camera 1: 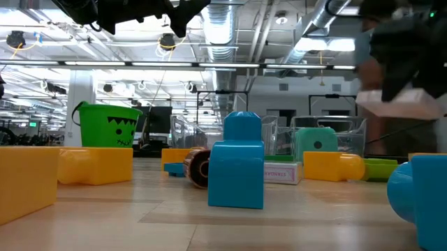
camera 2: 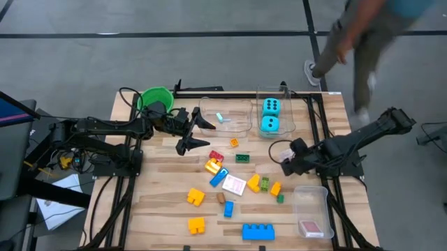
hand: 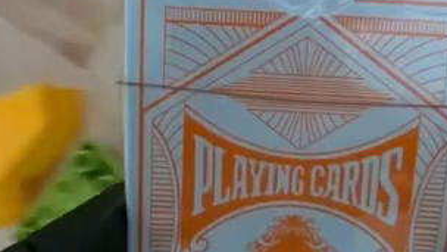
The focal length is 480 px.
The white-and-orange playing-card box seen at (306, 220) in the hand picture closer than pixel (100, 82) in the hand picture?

Yes

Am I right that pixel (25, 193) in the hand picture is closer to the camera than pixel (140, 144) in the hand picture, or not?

No

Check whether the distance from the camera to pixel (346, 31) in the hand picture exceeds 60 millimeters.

Yes

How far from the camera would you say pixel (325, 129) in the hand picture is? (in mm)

About 88 millimeters

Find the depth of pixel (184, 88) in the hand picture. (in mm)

About 87 millimeters

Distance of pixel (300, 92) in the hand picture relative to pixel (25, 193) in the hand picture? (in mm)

About 191 millimeters

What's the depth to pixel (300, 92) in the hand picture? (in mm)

About 86 millimeters

